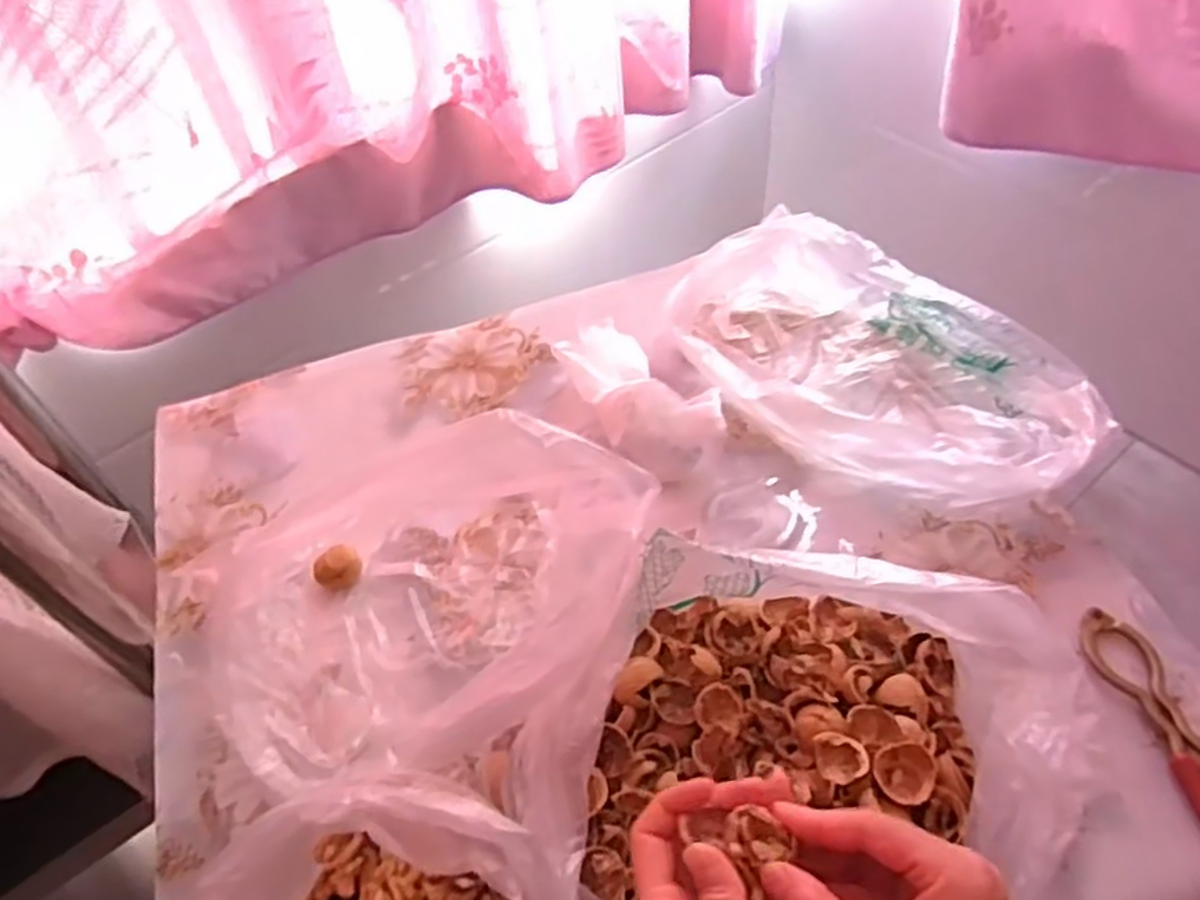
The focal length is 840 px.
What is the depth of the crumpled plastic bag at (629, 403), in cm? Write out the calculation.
Edge pixels: (553, 346), (720, 453)
Physical size ≈ 15.6 cm
Size in the image = sqrt((720 - 553)^2 + (453 - 346)^2) = 198 px
Depth = focal length * physical size / size in the image = 840 * 15.6 / 198 = 66.2 cm
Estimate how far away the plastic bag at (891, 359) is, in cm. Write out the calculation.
Edge pixels: (701, 258), (1052, 491)
Physical size ≈ 33.0 cm
Size in the image = sqrt((1052 - 701)^2 + (491 - 258)^2) = 421 px
Depth = focal length * physical size / size in the image = 840 * 33.0 / 421 = 65.8 cm
